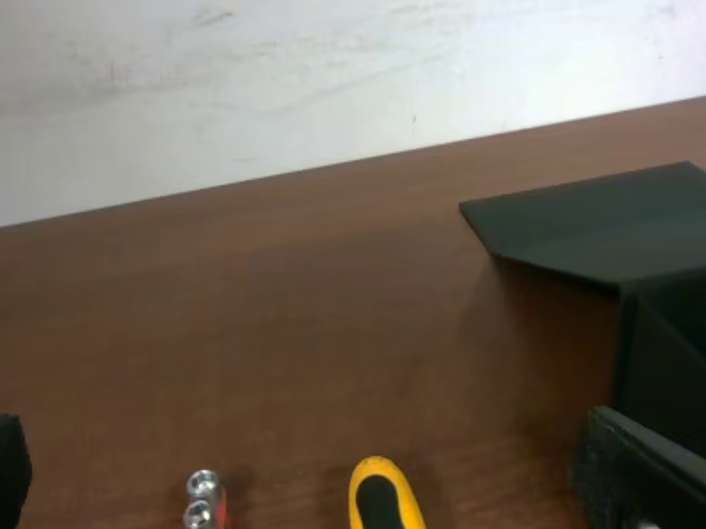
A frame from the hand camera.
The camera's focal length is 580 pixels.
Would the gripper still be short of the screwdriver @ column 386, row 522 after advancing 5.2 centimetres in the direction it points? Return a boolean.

True

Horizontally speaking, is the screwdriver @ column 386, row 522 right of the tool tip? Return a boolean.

True

